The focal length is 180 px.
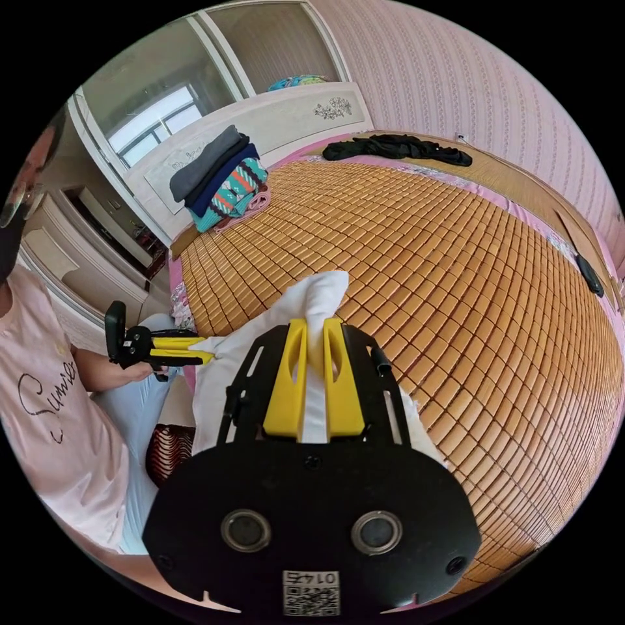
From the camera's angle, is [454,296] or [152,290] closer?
[454,296]

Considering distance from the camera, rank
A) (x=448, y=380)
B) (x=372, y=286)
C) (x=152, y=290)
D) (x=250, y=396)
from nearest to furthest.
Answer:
(x=250, y=396)
(x=448, y=380)
(x=372, y=286)
(x=152, y=290)

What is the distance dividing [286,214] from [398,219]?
35.0 centimetres

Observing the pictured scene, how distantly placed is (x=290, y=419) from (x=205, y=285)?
0.546m

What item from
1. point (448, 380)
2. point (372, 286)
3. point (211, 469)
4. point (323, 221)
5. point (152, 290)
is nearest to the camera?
point (211, 469)

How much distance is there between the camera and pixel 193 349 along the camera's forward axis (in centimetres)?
30.4

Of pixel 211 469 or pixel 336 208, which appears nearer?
pixel 211 469

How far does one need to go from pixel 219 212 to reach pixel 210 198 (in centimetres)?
6.8

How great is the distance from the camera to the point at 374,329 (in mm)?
284

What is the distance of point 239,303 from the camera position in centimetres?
41.0

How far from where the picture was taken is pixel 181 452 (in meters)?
0.347

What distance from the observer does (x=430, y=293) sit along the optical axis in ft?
0.926

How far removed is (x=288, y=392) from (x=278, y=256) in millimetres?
425

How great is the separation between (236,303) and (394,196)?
543mm

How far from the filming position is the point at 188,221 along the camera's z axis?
98.3 cm

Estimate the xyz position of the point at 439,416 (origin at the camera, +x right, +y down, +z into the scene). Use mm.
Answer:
(174, 132, 190)

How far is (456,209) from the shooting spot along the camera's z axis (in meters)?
0.358

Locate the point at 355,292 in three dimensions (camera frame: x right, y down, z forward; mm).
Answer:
(81, -46, 330)

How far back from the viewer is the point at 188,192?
0.515m

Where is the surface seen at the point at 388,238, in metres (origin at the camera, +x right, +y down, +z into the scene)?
(0.176, -0.179, 0.371)

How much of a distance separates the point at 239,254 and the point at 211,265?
0.399 ft

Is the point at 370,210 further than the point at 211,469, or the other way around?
the point at 370,210

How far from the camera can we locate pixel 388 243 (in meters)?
0.363
